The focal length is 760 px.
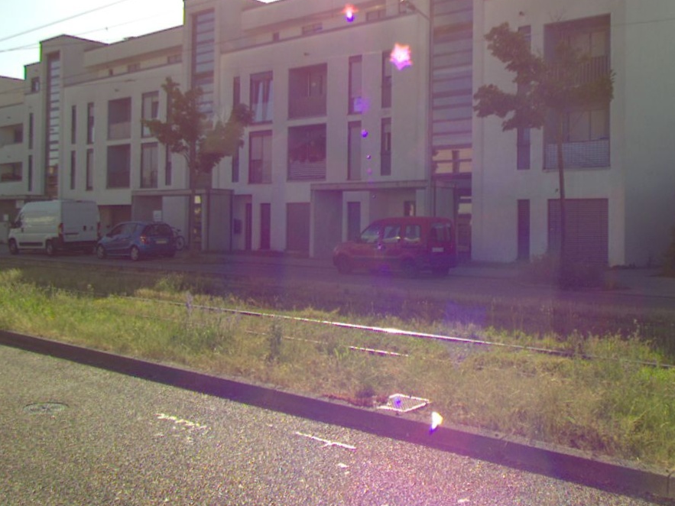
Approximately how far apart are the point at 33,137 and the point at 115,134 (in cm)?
989

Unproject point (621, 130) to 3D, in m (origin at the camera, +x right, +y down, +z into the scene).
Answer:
(9.56, -3.98, 25.01)

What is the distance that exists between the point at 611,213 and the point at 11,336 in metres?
21.0

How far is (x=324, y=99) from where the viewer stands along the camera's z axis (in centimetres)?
3411

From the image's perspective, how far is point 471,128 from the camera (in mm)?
28710

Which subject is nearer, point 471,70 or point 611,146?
point 611,146

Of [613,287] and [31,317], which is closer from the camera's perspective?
[31,317]

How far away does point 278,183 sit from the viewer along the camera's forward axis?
36.1m

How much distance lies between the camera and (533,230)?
27252mm

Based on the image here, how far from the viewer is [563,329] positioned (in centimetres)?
1043

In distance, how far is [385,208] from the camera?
109ft

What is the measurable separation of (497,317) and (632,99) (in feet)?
54.1

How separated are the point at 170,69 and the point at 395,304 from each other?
31.1 m

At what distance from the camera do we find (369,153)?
3233cm

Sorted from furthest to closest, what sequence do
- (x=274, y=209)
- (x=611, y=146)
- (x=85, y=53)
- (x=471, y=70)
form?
(x=85, y=53) → (x=274, y=209) → (x=471, y=70) → (x=611, y=146)

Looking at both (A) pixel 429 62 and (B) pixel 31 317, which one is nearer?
(B) pixel 31 317

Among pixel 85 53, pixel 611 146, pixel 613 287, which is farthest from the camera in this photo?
pixel 85 53

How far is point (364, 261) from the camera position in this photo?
889 inches

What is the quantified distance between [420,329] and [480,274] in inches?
498

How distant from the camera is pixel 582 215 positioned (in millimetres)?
26134

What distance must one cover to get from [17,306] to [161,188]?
106 feet

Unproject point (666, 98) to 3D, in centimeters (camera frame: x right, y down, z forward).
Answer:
(1247, -564, 2805)

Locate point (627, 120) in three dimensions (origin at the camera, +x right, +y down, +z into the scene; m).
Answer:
(9.77, -4.33, 25.08)
